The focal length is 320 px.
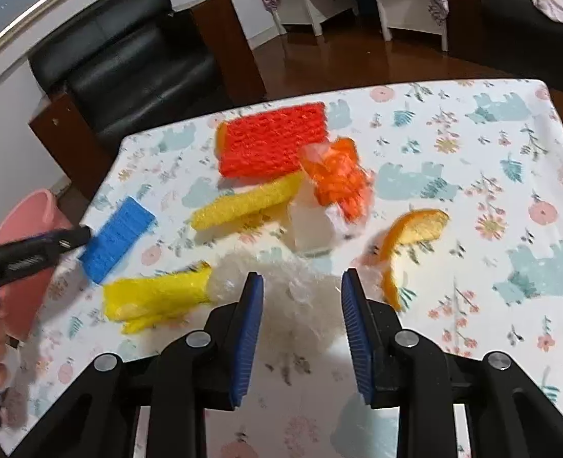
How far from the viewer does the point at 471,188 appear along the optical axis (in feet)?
0.632

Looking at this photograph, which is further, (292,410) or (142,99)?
(142,99)

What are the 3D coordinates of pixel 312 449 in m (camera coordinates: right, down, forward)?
(0.014, 0.114, 0.133)

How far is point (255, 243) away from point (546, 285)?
19.9 centimetres

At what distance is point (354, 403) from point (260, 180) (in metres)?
0.189

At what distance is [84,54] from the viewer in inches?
44.61

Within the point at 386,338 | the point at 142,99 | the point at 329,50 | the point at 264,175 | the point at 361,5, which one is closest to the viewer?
the point at 386,338

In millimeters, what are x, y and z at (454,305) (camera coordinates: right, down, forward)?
(95, 45, 154)

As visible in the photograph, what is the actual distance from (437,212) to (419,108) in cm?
13.4

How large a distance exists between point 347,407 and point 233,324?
9.4 cm

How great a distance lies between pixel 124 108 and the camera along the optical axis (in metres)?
1.011

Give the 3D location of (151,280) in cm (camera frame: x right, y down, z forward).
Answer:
(-8.8, 3.6, 20.0)

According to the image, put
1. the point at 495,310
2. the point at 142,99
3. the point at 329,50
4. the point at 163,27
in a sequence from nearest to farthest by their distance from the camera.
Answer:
the point at 495,310 < the point at 142,99 < the point at 163,27 < the point at 329,50

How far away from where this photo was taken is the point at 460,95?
239 millimetres

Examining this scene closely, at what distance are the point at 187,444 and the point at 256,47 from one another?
2287 millimetres

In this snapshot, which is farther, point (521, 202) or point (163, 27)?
point (163, 27)

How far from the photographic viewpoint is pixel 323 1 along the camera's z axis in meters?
1.612

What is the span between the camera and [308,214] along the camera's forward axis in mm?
187

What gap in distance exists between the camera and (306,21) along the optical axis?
5.631ft

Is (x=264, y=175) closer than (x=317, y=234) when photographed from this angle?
No

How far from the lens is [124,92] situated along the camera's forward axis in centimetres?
112.9

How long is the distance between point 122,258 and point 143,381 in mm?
231

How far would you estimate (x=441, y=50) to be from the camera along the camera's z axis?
1.205 metres
